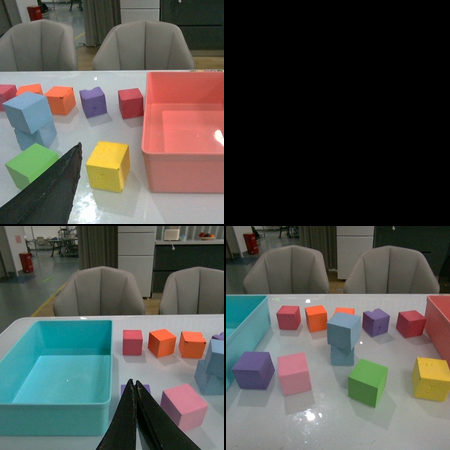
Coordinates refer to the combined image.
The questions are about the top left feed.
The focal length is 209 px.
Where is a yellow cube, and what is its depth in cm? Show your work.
Location: (107, 166)
Endpoints: (103, 190), (112, 142)
Size in pixels = sqrt((112 - 103)^2 + (190 - 142)^2) = 49 px
True size: about 8.6 cm
Distance = focal length * true size / size in pixels = 209 * 8.6 / 49 = 36.7 cm
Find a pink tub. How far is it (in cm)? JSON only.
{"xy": [205, 167], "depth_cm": 32.9}
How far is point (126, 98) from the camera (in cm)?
55.3
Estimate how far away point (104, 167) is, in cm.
34.6
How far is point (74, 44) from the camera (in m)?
1.02
